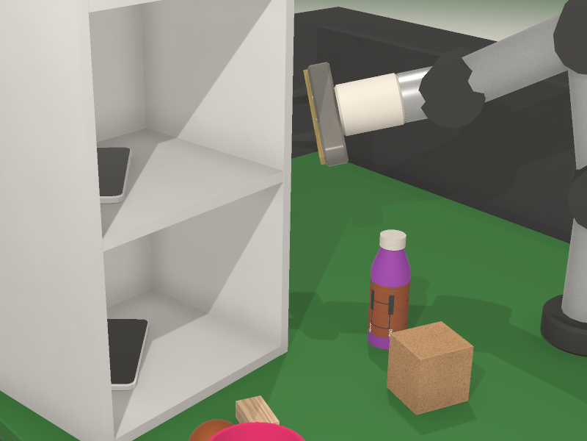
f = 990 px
> How much distance lies between the box at column 429, row 367 and the bottle at column 389, row 289, point to point?
13.8 centimeters
> How far from the camera would you say the bottle at column 389, row 289 is?
114.2 centimeters
> If I'm looking through this camera, how far away is the box at column 429, row 367?
102.9 centimeters
> What's the distance from my viewpoint to pixel column 425, row 352?
103.2 centimeters
> Would you say pixel column 113, row 339 or pixel column 78, row 382 is farther from the camera?
Pixel column 113, row 339
> Find the depth of pixel column 345, row 392.
108.6 centimeters
> Please tell me whether pixel column 162, row 297 or pixel column 5, row 297 is farther from the camera.
Pixel column 162, row 297
